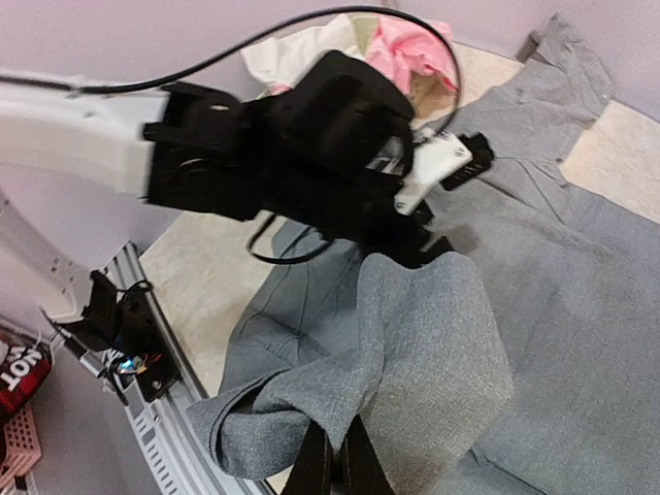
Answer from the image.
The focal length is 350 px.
**Could you estimate how far pixel (550, 88) is from the camera?**
16.5 inches

**Tell me the distance from the viewpoint to pixel (58, 367).**
19.8 inches

**For this image, determine the depth of pixel (353, 477).**
2.5 inches

**Give me the direct distance from pixel (353, 477) to pixel (513, 256).**
13.5 inches

**I'd like the distance from the camera to pixel (618, 338).**
10.1 inches

**Tell me whether pixel (345, 194) is closer to the camera than pixel (479, 66). (yes/no)**
yes

**Tell me the distance from the camera to pixel (513, 256).**
13.6 inches

